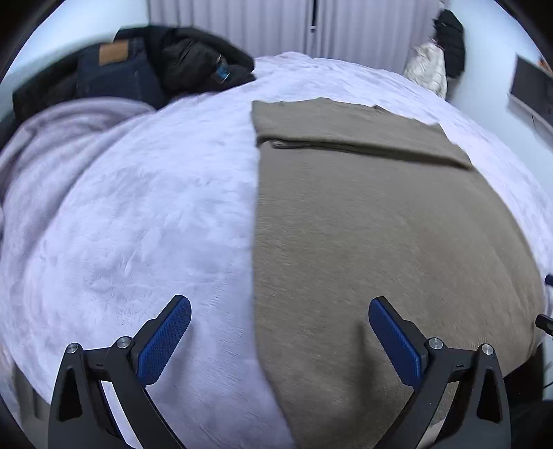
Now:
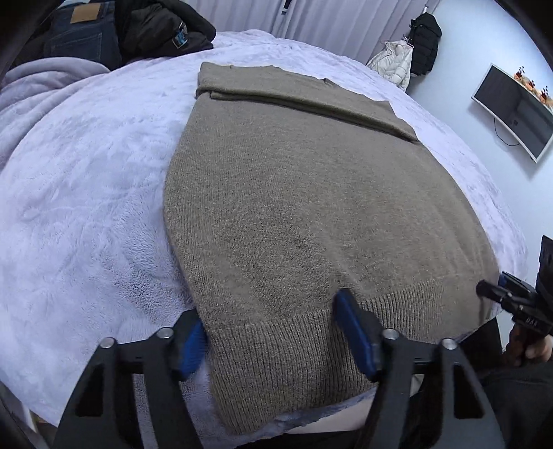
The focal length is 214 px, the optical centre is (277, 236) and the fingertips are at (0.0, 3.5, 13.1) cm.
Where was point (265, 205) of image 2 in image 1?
[353, 291]
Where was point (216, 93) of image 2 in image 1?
[277, 141]
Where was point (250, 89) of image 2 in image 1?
[311, 136]
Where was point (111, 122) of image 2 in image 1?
[173, 181]
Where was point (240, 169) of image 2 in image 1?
[325, 248]
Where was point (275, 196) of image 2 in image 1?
[361, 279]
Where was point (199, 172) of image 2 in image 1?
[285, 254]
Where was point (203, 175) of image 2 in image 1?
[289, 258]
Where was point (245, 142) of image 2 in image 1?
[322, 210]
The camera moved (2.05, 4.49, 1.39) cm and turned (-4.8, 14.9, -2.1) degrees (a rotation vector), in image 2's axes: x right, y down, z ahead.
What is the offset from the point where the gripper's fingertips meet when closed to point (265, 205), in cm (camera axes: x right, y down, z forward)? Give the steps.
Same point in image 1: (353, 291)
Lens distortion: small
Without the rotation = (353, 291) rotated by (4.8, -14.9, 2.1) degrees = (292, 271)
Disparity in y = 271 - 205 = 66 px
Pixels from centre = 271 - 236 = 35 px
Depth = (focal length · move down - pixels from centre · move ahead) / disparity = (214 · 4.49 - 35 · 1.39) / 66 = (960.86 - 48.65) / 66 = 912.21 / 66 = 13.8 cm
Right of the camera = (x - centre x) · depth / focal length = (265 - 277) · 13.8 / 214 = -0.8 cm
Down from the camera = (y - centre y) · depth / focal length = (205 - 236) · 13.8 / 214 = -2.0 cm
From the fingertips = (right, down, depth) - fingertips = (-0.8, -2.0, 13.8) - (0.0, 3.5, 13.1) = (-0.8, -5.5, 0.7) cm
Is that point where the fingertips would close? no
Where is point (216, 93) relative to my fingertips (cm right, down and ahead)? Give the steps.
Same point in image 1: (277, 141)
Lens distortion: too large to triangulate
Depth ≈ 23.7 cm
Right of the camera ≈ -8.5 cm
Down from the camera ≈ -19.6 cm
From the fingertips = (right, down, depth) - fingertips = (-8.5, -19.6, 23.7) - (0.0, 3.5, 13.1) = (-8.5, -23.1, 10.6) cm
Is that point where the fingertips would close? no
